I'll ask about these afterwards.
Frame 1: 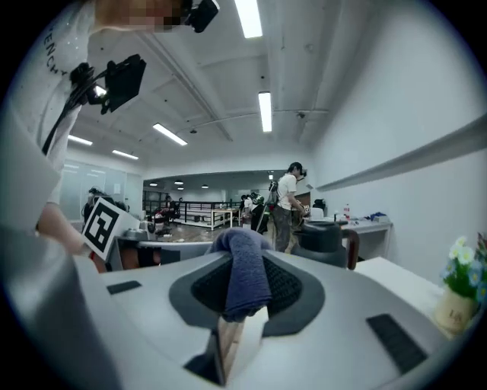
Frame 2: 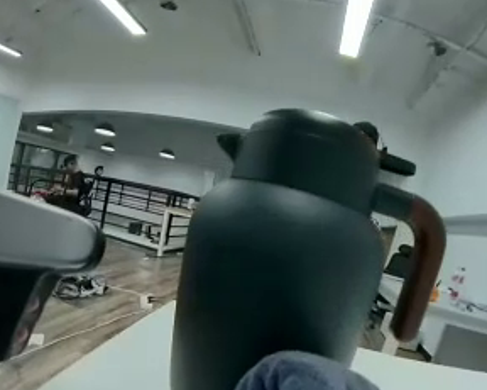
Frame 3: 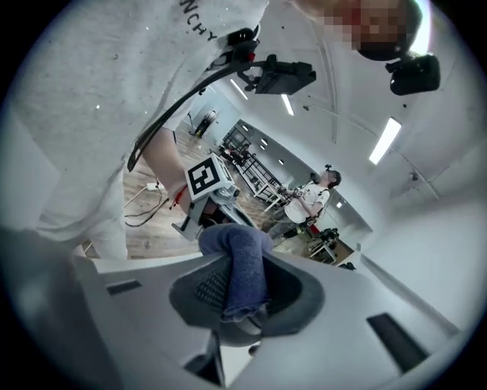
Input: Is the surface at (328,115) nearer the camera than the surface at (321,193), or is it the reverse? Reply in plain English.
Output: The surface at (321,193), I think.
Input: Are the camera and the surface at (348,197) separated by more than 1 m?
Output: yes
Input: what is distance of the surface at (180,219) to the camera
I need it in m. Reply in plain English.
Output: I'd estimate 1.28 m.
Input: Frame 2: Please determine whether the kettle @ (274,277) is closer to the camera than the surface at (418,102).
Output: yes
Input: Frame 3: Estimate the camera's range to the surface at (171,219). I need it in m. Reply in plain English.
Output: Looks like 1.18 m.
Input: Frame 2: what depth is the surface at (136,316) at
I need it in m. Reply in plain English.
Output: Looks like 1.91 m.
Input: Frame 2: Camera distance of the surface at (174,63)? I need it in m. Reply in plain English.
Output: The depth is 4.64 m.
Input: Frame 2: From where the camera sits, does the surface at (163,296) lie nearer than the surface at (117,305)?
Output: no
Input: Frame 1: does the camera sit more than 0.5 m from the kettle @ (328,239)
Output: no
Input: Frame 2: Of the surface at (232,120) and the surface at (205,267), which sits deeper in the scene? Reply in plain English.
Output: Probably the surface at (232,120).
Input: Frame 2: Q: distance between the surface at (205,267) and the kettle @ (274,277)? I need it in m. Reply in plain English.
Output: My estimate is 0.04 m.
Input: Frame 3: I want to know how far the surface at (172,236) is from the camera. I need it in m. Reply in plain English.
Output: It's roughly 1.05 m from the lens.
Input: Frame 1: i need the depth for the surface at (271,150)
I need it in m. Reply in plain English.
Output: I'd estimate 3.96 m.
